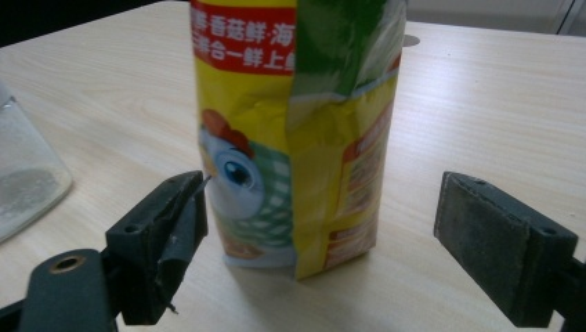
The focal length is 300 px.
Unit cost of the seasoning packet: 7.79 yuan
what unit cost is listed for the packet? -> The listed unit cost is 7.79 yuan.
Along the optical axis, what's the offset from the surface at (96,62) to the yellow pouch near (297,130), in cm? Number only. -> -31.4
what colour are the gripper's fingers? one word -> Black
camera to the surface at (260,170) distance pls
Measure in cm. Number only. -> 8.2
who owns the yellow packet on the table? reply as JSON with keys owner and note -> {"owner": null, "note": "can't tell from the photo"}
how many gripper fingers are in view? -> Two gripper fingers
